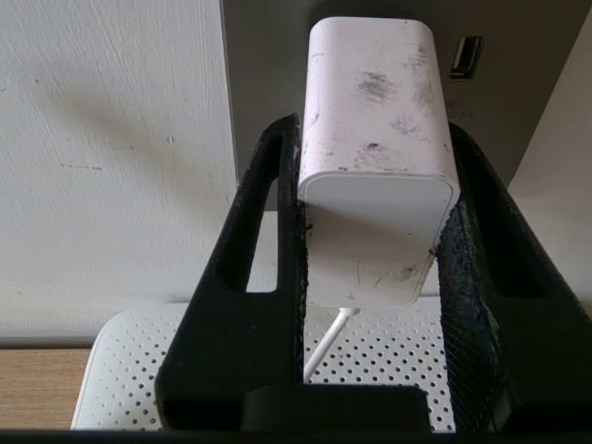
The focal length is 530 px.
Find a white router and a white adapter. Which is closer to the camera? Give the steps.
White router: pixel (139, 363), depth ≈ 20.1 cm
White adapter: pixel (379, 103), depth ≈ 10.6 cm
Depths: 10.6 < 20.1
Closer: white adapter
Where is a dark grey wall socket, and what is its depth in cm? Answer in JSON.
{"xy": [529, 45], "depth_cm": 13.1}
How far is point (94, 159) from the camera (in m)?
0.17
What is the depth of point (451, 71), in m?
0.14
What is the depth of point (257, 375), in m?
0.07
